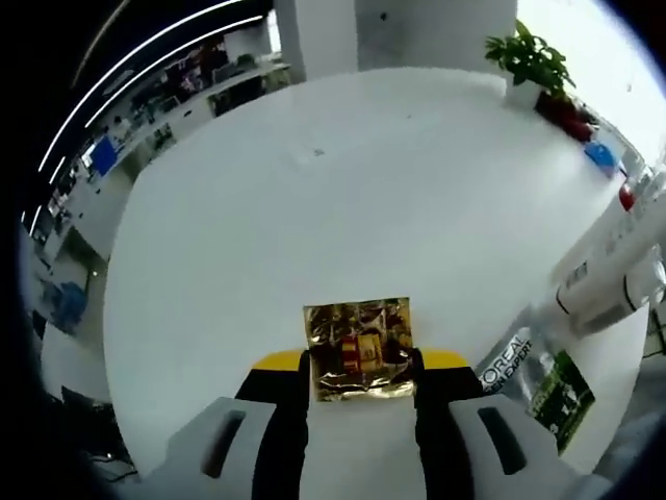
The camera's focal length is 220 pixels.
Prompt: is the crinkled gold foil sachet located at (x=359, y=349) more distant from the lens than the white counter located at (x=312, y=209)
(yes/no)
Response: no

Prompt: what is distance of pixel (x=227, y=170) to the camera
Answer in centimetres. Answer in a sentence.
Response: Pixel (x=227, y=170) appears at a camera distance of 30.6 centimetres.

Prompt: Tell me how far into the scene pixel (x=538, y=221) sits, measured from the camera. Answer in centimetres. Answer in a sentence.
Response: Pixel (x=538, y=221) has a depth from the camera of 20.4 centimetres.

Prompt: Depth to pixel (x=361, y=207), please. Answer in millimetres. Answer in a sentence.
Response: Looking through the camera, pixel (x=361, y=207) is about 227 millimetres away.

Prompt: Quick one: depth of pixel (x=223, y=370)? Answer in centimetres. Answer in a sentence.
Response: Measured from the camera, pixel (x=223, y=370) is 14.6 centimetres away.

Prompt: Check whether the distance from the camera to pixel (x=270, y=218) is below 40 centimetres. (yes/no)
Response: yes

